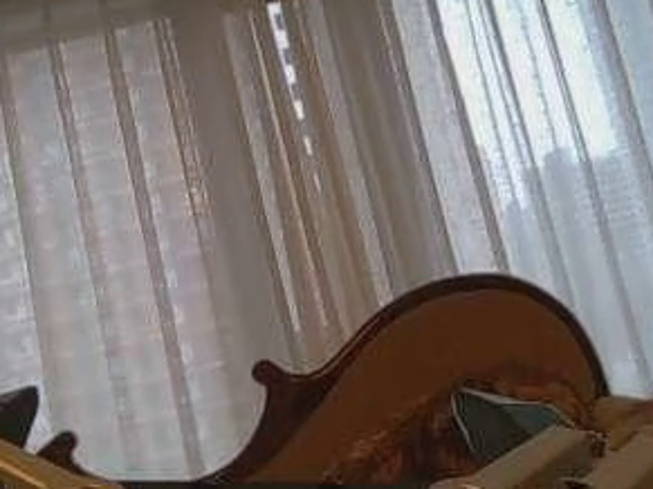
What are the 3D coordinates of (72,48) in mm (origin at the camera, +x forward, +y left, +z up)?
(2877, 861, 670)

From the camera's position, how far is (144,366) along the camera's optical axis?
2820mm

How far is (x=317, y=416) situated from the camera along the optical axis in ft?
7.298

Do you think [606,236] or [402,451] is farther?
[606,236]

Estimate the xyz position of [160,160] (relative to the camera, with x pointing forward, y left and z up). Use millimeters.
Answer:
(2865, 553, 281)

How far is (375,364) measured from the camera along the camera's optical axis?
7.281ft

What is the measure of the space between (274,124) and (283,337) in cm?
69.5

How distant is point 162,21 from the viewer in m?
2.896

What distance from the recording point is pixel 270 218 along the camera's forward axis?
2.865m

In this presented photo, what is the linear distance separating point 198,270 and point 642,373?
1.399 meters

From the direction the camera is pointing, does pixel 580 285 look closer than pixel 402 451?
No

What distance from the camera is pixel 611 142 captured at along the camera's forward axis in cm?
288.3

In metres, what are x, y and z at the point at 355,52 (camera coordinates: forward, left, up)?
(2.919, -0.090, 0.638)

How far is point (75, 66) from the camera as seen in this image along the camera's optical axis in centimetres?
287.3

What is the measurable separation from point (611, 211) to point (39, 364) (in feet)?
6.181

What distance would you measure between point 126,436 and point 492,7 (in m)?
1.831

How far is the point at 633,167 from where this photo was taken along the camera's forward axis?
2.871m

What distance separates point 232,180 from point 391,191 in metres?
0.516

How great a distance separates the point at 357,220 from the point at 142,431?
972 mm

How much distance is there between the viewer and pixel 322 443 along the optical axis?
7.181ft
